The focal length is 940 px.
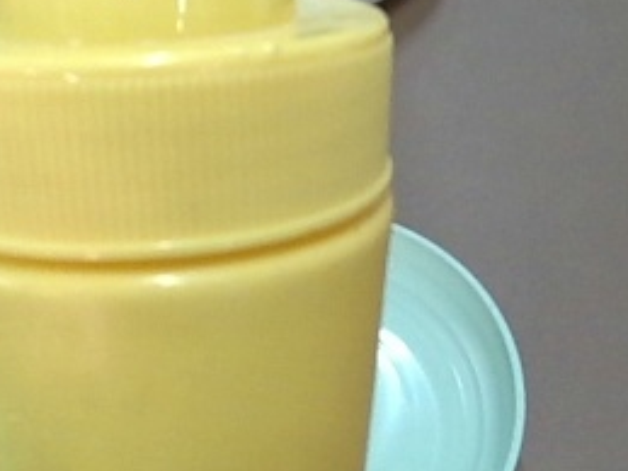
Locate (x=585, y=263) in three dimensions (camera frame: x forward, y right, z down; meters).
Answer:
(0.417, 0.118, 0.013)

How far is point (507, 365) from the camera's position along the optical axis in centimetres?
35.8

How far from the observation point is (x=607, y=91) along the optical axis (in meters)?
0.494

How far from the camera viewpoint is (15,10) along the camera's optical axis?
9.1 cm

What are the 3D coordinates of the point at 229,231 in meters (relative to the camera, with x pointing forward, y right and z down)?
(0.091, -0.008, 0.000)

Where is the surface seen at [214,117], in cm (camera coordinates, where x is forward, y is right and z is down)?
(8.7, -0.9, -1.1)

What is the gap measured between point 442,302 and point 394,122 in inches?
5.32

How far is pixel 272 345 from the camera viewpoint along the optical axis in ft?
0.324

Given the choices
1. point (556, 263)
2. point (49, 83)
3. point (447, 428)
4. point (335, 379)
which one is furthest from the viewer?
point (556, 263)

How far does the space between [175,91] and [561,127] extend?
1.372ft

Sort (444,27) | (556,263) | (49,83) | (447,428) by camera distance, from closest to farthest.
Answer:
(49,83), (447,428), (556,263), (444,27)

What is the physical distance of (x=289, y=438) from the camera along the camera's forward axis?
107 mm

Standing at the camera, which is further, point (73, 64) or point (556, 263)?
point (556, 263)

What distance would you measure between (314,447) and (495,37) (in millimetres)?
458

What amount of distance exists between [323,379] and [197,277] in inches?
0.89

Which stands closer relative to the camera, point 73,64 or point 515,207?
point 73,64

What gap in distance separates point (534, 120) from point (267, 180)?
413 mm

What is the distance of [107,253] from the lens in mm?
89

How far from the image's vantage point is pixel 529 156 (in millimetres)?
467

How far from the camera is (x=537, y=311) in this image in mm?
401

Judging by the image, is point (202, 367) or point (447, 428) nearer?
point (202, 367)

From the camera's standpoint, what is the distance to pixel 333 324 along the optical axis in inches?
4.02
